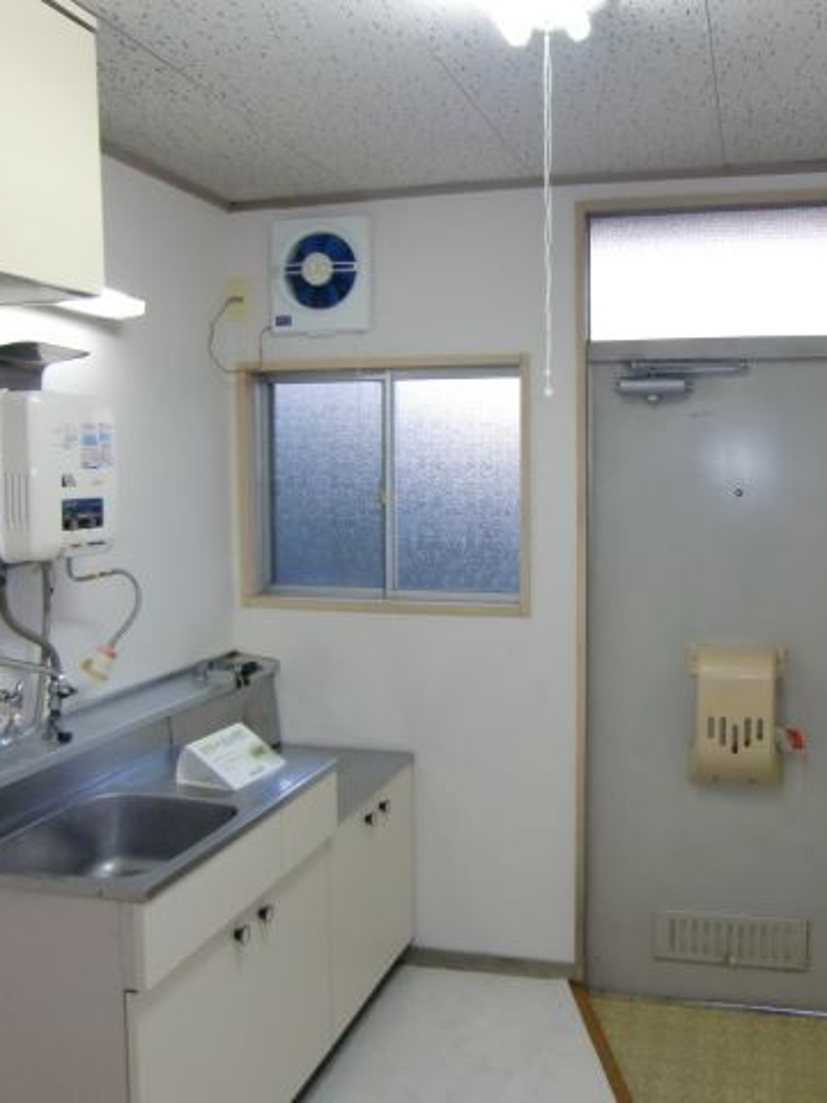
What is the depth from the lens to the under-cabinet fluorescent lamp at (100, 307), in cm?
246.1
